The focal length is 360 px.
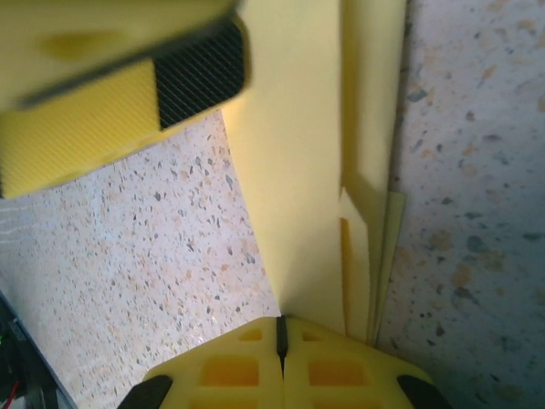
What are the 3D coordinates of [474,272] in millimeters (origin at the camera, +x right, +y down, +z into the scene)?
(35, 12, 61)

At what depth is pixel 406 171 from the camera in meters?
0.07

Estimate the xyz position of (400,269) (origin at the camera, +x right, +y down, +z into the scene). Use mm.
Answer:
(25, 13, 71)

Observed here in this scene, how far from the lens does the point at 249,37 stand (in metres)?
0.08

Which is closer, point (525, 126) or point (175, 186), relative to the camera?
point (525, 126)

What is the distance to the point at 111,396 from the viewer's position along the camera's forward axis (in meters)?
0.21

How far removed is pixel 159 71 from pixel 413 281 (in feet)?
0.22

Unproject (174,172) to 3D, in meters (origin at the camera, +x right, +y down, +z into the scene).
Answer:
(-0.033, -0.011, 0.121)

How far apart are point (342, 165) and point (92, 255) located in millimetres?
166

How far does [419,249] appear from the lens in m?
0.07

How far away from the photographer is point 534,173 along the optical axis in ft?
0.17

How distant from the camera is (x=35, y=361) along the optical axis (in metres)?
0.33

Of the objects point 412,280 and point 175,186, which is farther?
point 175,186

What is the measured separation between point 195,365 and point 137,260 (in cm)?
9.8

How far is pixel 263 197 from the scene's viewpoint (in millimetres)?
88

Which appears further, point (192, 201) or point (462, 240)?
point (192, 201)

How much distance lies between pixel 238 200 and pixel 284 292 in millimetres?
29

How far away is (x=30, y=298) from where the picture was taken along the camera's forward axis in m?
0.32

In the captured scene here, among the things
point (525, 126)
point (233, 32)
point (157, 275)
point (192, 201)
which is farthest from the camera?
point (157, 275)

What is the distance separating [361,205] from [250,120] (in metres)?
0.03

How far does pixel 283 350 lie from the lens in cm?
7.1

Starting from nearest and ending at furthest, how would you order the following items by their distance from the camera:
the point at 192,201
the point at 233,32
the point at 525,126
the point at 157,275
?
the point at 525,126 → the point at 233,32 → the point at 192,201 → the point at 157,275

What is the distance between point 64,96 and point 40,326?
0.31 metres
